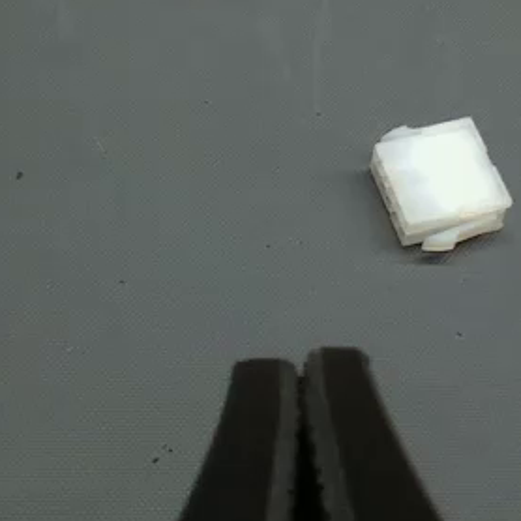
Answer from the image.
Is the breadth of the terminal smaller than 0.05 metres? Format: JSON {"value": true}
